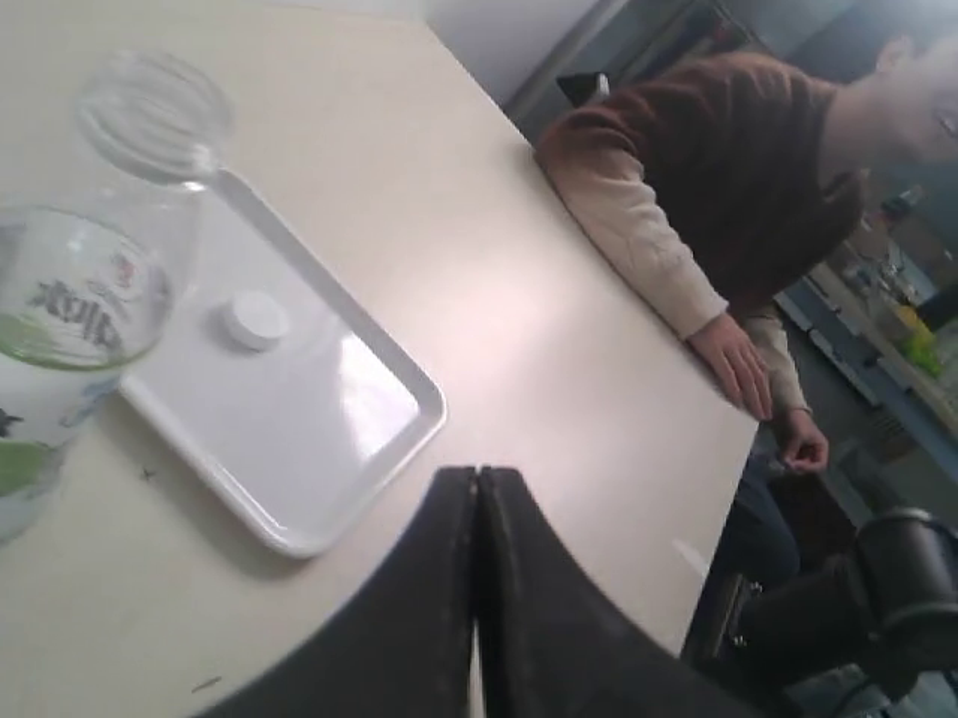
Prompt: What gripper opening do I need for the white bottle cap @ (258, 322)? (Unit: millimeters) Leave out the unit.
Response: 39

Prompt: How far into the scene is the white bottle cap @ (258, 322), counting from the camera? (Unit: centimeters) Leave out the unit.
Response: 46.3

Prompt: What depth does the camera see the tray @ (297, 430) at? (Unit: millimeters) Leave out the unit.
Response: 444

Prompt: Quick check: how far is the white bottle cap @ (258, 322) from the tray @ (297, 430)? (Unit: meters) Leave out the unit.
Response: 0.073

